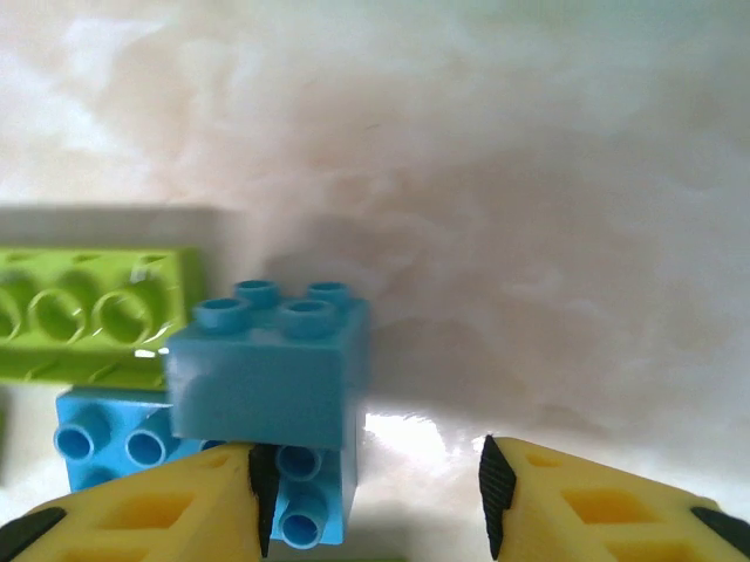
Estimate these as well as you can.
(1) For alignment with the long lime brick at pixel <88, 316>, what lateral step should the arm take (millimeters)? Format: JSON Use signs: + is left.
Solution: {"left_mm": 66}
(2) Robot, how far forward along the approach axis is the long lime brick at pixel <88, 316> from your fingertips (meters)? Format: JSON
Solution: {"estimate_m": 0.022}
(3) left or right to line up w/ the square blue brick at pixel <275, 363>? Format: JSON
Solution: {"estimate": "left"}
